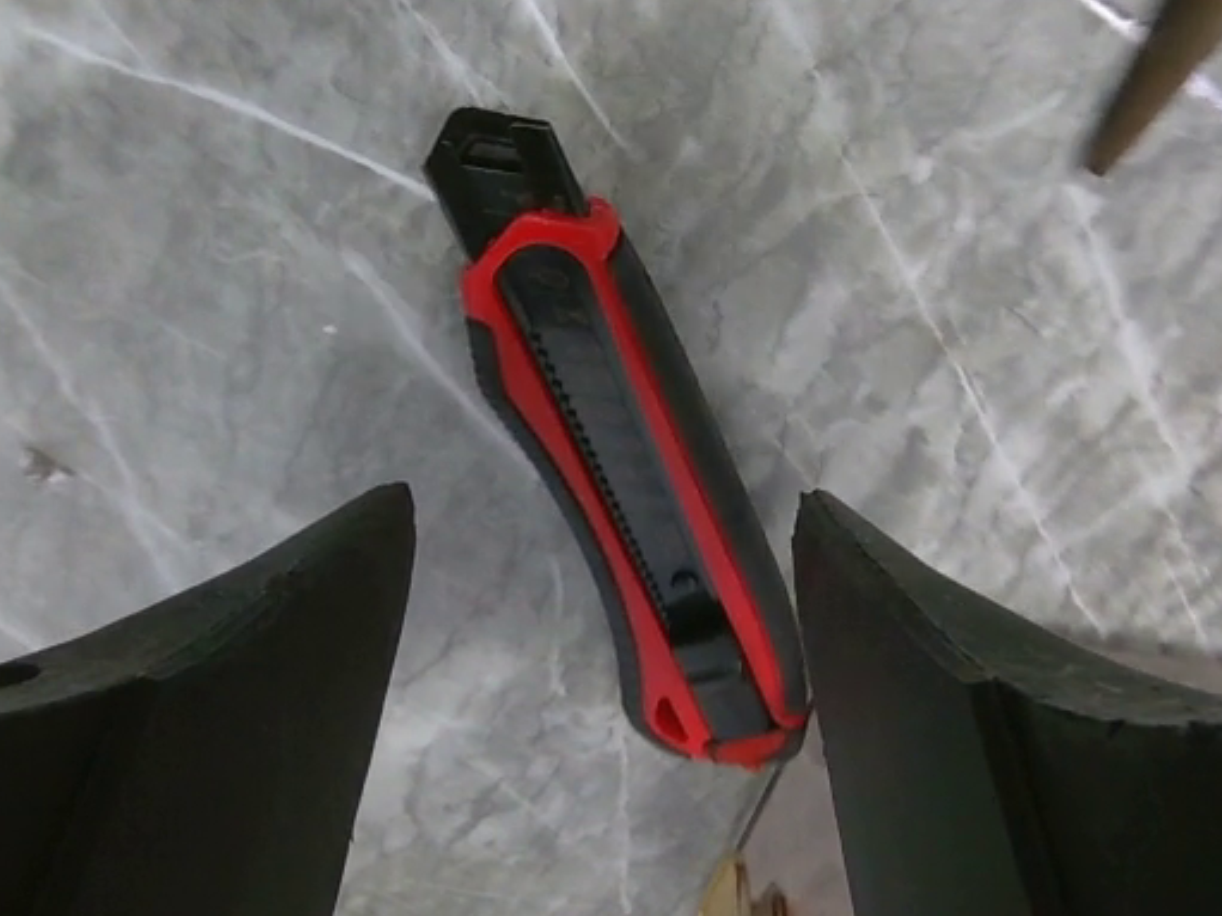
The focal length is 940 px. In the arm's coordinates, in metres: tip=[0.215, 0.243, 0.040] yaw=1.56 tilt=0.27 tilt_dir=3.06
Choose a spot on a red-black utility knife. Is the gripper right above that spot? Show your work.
Red-black utility knife: pixel (625, 453)
Where the gripper would land: (598, 452)
Error right in the picture ≈ 0.004 m
Error up in the picture ≈ 0.000 m
Picture right, in the arm's axes = (cos(yaw), sin(yaw)) = (cos(1.56), sin(1.56)) = (0.011, 1.000)
Picture up, in the arm's axes = (-sin(yaw), cos(yaw)) = (-1.000, 0.011)
Move = error right · picture right + error up · picture up = 0.004 · (0.011, 1.000) + 0.000 · (-1.000, 0.011) = (0.000, 0.004) m
Goal = tip + move = (0.215, 0.243) + (0.000, 0.004) = (0.215, 0.247) m
Length of the move = √(0.000² + 0.004²) = 0.004 m
Lined up (within 0.02 m)? 0.004 < 0.02, so yes
